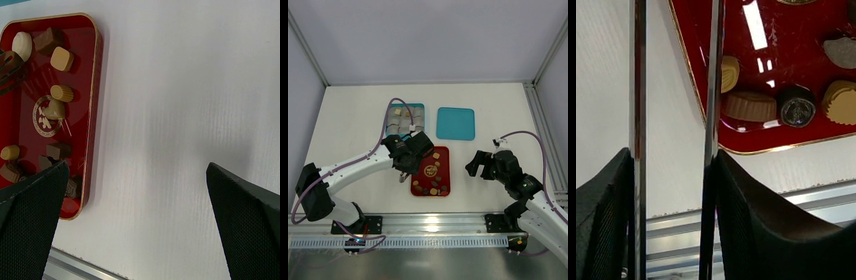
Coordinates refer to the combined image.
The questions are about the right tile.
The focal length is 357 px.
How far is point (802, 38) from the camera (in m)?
0.232
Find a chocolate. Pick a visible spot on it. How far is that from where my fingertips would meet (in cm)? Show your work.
Where the fingertips would meet: at (671, 160), depth: about 14.9 cm
Chocolate: at (846, 102), depth: about 23.2 cm
Ahead = object depth - fingertip depth = 23.2 - 14.9 = 8.3 cm
Right of the fingertips: about 11.2 cm
Down from the fingertips: about -2.8 cm
Distance = sqrt(ahead^2 + right^2 + down^2) = sqrt(8.3^2 + 11.2^2 + (-2.8)^2) = 14.2 cm
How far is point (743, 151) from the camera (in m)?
0.259
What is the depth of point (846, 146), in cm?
27.2
